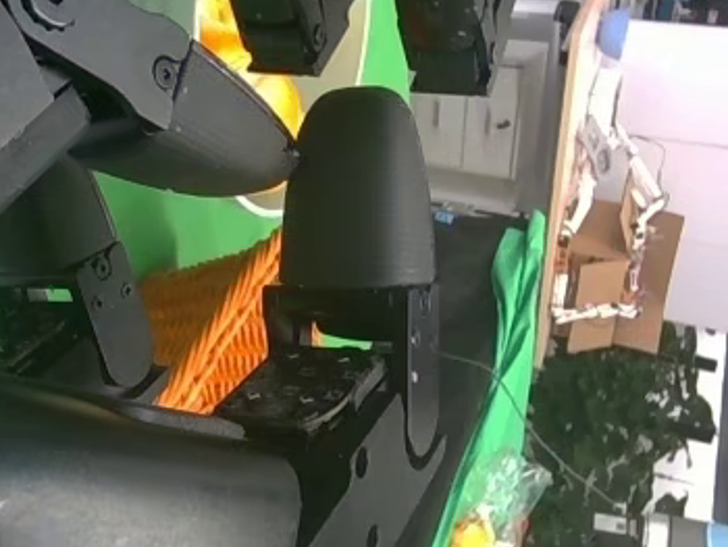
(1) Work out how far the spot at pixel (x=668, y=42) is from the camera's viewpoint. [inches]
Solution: 87 inches
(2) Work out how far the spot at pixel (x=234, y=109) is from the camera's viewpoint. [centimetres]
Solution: 16 centimetres
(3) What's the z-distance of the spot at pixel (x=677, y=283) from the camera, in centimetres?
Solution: 264 centimetres
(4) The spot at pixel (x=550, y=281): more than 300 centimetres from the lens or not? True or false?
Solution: False
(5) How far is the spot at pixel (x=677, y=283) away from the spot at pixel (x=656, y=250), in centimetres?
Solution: 28 centimetres
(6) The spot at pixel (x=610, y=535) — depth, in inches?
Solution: 50 inches
